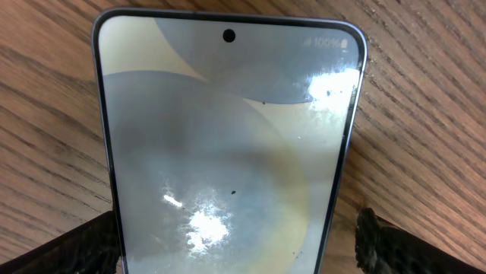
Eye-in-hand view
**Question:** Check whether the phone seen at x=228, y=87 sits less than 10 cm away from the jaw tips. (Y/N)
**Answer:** Y

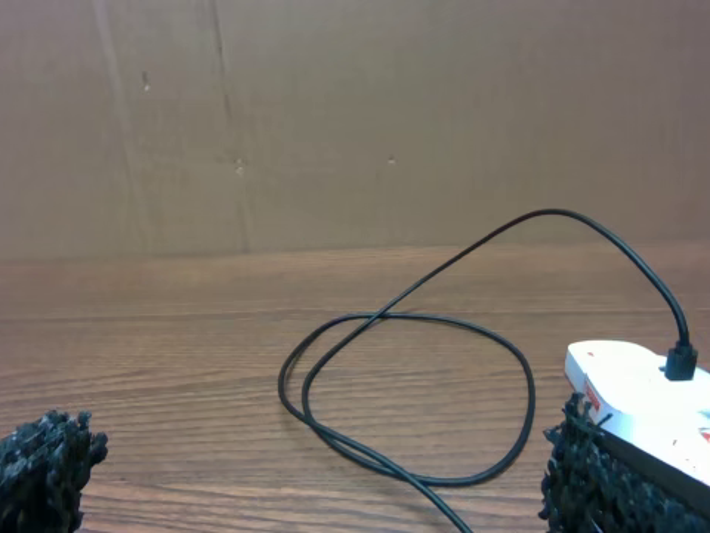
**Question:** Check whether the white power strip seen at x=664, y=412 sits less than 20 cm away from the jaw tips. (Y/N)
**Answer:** N

